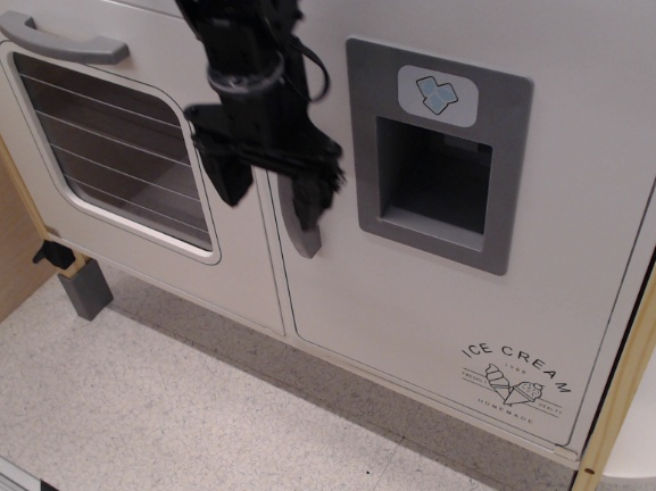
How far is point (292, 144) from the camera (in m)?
0.386
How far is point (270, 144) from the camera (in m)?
0.382
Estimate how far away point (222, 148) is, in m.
0.412
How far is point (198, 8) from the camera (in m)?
0.337
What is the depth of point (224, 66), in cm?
34.5
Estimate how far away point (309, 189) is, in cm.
39.2
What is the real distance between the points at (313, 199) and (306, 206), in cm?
1.0
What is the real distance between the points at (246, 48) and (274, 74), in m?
0.024
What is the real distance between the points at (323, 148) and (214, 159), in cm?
7.2
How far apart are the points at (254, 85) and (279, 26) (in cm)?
3.2
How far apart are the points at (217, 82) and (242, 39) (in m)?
0.032
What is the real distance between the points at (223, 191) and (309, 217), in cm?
6.2
